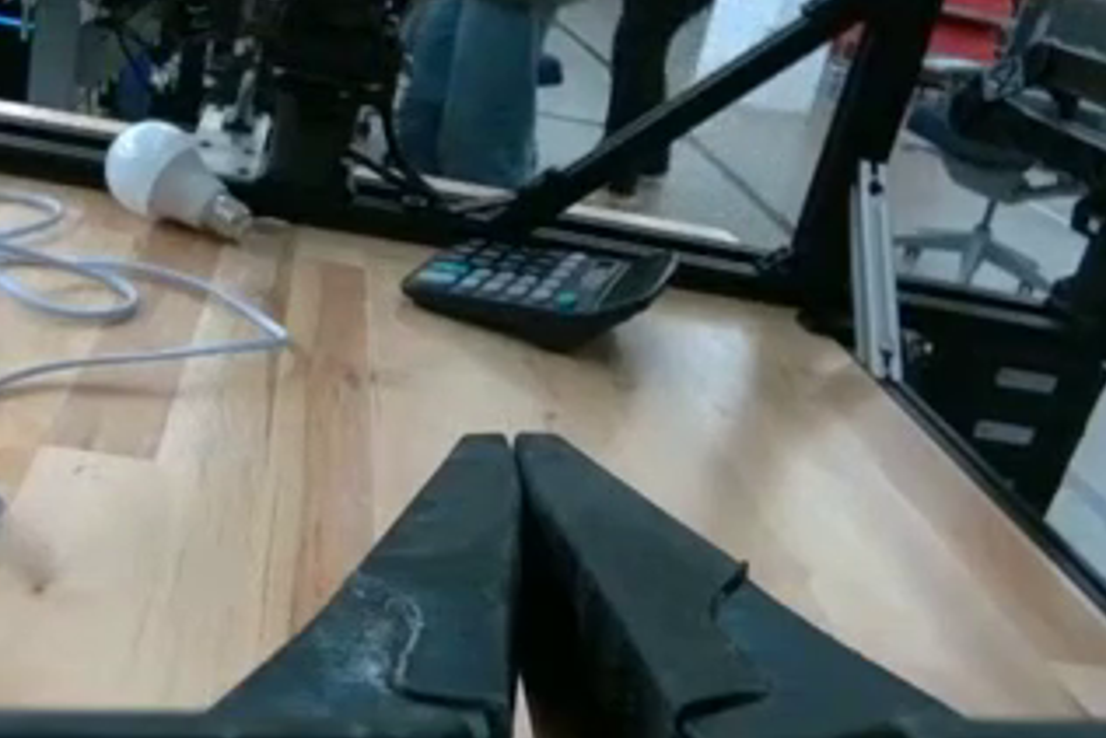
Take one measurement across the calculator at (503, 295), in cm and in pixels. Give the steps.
Physical size ≈ 13.9 cm
Edges: (403, 289), (644, 304)
Size in the image = √((644 - 403)² + (304 - 289)²) = 241 px
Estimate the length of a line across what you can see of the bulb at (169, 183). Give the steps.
Physical size ≈ 8.8 cm
Edges: (120, 134), (222, 236)
Size in the image = √((222 - 120)² + (236 - 134)²) = 144 px
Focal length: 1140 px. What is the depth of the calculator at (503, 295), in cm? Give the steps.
Distance = focal length · physical size / size in the image = 1140 · 13.9 / 241 = 65.8 cm
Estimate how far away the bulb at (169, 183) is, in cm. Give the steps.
Distance = focal length · physical size / size in the image = 1140 · 8.8 / 144 = 69.7 cm
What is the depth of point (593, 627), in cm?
7.4
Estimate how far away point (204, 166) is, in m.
0.711
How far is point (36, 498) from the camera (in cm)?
41.2
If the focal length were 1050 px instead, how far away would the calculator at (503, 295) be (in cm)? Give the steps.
Distance = focal length · physical size / size in the image = 1050 · 13.9 / 241 = 60.6 cm
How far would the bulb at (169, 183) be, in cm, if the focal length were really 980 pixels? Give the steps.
Distance = focal length · physical size / size in the image = 980 · 8.8 / 144 = 59.9 cm
